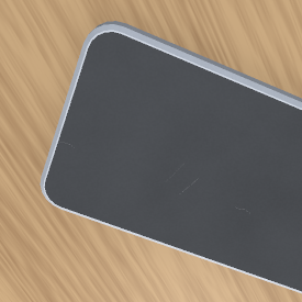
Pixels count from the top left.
- Range to the spot at pixel 8,252?
(1) 135 mm
(2) 371 mm
(3) 224 mm
- (3) 224 mm
- does the phone near 247,174 sit further than 80 mm away from the lens
(1) Yes
(2) No
- (1) Yes
- Please tell me the depth of the spot at pixel 64,44 as seen from the camera.
(1) 55 mm
(2) 347 mm
(3) 101 mm
(4) 187 mm
- (4) 187 mm
